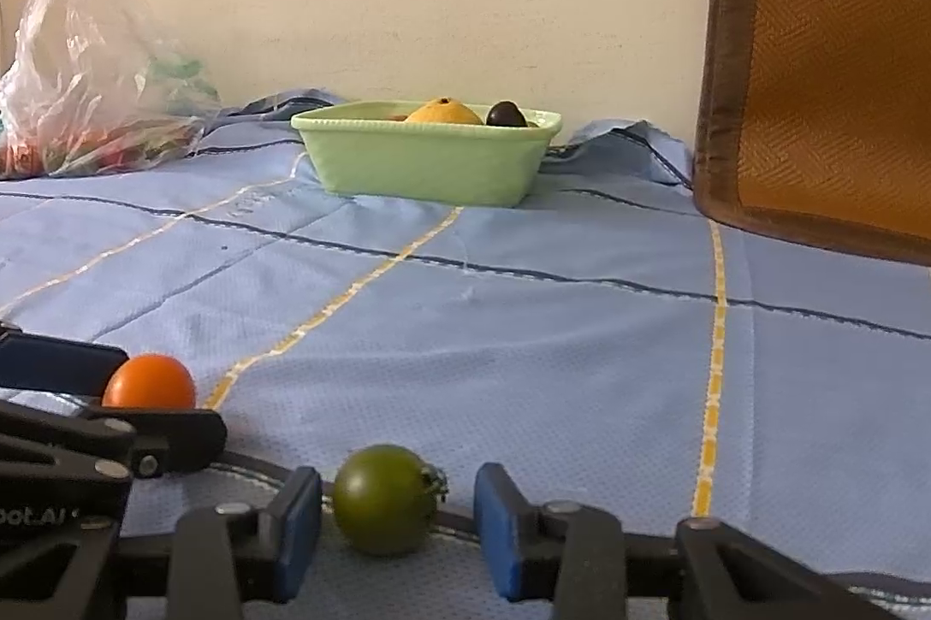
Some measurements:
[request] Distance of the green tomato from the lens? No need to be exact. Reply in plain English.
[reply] The green tomato is at a depth of 14 cm.
